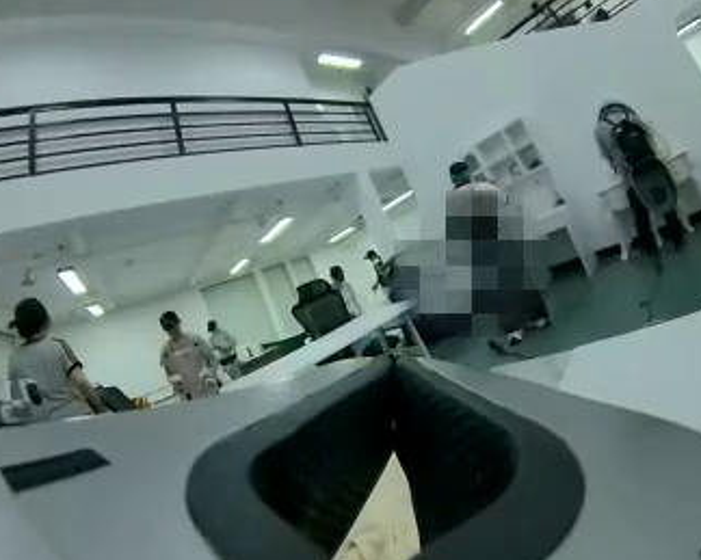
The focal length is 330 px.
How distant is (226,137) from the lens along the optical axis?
357.4 centimetres

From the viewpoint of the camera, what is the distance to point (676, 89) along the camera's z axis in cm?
185.3

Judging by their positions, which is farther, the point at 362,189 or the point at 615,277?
the point at 362,189

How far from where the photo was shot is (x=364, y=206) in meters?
4.372

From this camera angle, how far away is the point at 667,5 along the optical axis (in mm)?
2129

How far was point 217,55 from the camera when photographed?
3.762 meters

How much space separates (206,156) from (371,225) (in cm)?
223.3

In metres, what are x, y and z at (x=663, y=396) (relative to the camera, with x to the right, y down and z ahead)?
(0.360, 0.165, 0.291)

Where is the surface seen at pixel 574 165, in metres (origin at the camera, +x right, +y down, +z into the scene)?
(2.428, -1.158, 2.879)

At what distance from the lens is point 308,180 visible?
3.922 meters

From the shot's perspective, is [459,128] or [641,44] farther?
[459,128]

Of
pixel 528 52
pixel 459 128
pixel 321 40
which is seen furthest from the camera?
pixel 321 40

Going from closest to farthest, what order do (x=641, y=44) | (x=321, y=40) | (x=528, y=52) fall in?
(x=641, y=44), (x=528, y=52), (x=321, y=40)

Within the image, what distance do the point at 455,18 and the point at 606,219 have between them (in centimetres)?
657.8

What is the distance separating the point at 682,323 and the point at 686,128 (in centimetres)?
343.5

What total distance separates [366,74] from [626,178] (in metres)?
6.395

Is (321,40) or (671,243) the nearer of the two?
(671,243)

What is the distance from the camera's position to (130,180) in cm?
276.7

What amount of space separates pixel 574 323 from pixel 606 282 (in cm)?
69.8

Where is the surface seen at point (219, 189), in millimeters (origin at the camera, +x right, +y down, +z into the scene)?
(-1388, -896, 3267)

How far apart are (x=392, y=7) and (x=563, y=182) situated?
5543mm

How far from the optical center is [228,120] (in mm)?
3667

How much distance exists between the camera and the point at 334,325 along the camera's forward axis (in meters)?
2.873
